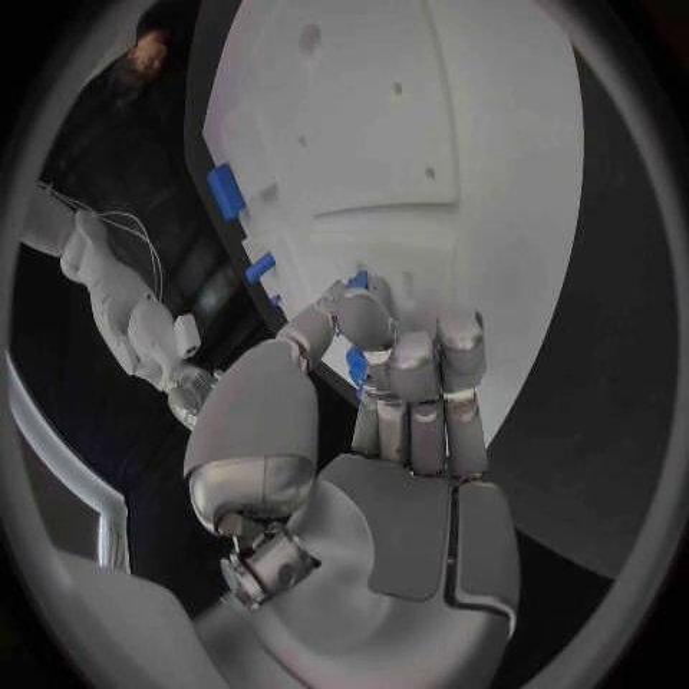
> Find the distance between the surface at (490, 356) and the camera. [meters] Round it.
0.10 m
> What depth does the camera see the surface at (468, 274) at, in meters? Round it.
0.09 m
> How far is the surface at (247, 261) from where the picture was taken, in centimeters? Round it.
41 cm
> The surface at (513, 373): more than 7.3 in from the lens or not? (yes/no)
No
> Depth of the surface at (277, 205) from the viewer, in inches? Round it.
7 in
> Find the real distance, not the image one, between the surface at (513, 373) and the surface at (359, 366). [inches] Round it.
6 in
